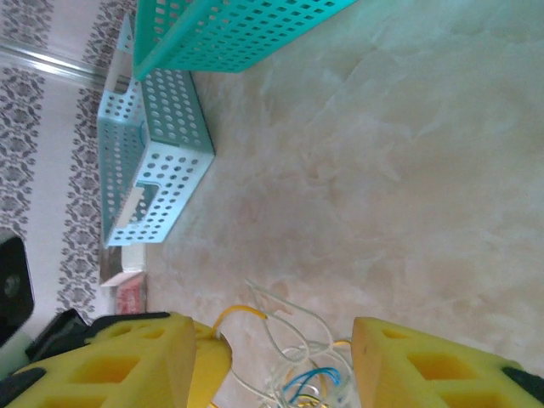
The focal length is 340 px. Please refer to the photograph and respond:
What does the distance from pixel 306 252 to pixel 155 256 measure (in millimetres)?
344

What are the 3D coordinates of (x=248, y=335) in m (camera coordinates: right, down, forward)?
(-0.022, 0.119, 0.312)

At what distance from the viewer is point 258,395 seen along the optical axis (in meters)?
0.291

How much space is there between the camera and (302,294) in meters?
0.260

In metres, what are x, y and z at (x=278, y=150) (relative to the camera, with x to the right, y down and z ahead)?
(0.006, -0.051, 0.302)

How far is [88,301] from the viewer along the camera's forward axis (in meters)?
0.703

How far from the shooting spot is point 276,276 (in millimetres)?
287

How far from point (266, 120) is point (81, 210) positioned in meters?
0.575

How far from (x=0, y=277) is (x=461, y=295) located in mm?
213

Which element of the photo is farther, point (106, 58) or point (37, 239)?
point (106, 58)

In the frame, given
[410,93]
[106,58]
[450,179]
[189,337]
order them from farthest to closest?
[106,58]
[410,93]
[450,179]
[189,337]

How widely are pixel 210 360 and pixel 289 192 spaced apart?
6.45 inches

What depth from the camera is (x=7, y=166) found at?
2.122ft

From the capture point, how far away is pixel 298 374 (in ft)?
0.835

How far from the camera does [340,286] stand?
23.1 centimetres

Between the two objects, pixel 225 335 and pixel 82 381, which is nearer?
pixel 82 381

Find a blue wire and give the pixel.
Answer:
[312,373]

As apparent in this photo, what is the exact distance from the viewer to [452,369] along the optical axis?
70mm
